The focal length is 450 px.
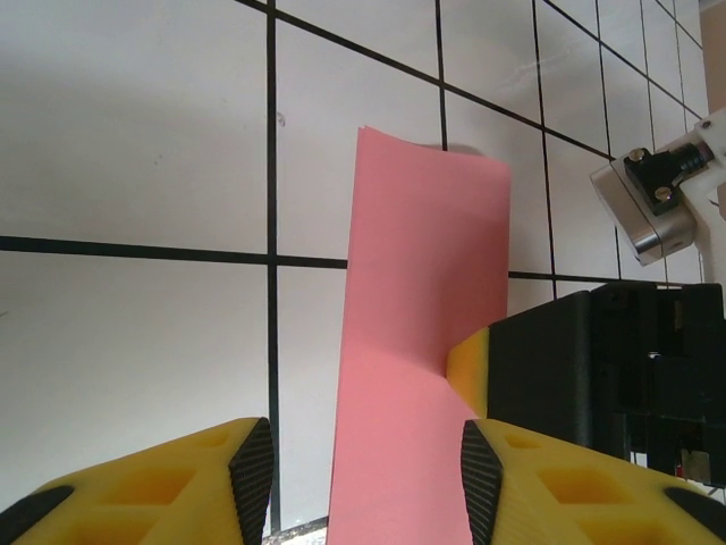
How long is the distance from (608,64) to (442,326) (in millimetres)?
308

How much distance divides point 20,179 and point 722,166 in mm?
239

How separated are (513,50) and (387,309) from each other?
0.656 ft

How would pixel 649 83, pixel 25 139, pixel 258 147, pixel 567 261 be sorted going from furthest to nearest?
pixel 649 83, pixel 567 261, pixel 258 147, pixel 25 139

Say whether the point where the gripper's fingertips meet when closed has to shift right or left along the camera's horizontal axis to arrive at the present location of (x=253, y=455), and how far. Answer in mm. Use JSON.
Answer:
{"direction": "left", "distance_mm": 21}

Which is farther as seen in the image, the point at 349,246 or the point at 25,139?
the point at 349,246

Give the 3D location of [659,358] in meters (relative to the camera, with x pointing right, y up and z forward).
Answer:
(0.095, -0.026, 0.141)

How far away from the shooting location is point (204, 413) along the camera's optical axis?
0.15m

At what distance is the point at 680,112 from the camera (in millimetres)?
483

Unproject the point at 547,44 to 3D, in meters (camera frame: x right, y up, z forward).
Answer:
(0.132, 0.163, 0.315)

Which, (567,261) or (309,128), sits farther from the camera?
(567,261)

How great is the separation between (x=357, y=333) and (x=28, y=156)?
0.414ft

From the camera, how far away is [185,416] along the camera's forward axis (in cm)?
14.4

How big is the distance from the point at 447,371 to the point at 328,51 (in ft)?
0.50

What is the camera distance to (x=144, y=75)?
0.15m

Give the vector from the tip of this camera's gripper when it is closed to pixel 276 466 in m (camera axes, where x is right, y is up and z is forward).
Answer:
(-0.032, -0.035, 0.068)

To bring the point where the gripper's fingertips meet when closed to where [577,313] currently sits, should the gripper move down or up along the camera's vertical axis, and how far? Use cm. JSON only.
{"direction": "up", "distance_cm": 2.1}

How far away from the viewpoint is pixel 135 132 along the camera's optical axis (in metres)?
0.14

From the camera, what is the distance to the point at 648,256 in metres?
0.19

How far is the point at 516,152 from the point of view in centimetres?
27.6

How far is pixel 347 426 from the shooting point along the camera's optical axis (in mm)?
181

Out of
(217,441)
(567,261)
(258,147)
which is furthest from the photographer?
(567,261)

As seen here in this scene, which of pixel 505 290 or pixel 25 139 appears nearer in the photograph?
pixel 25 139

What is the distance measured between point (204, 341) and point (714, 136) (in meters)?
0.21

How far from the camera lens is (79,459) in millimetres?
125

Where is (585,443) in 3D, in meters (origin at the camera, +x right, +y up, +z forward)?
(0.074, -0.055, 0.146)

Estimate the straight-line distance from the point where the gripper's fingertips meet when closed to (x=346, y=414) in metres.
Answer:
0.09
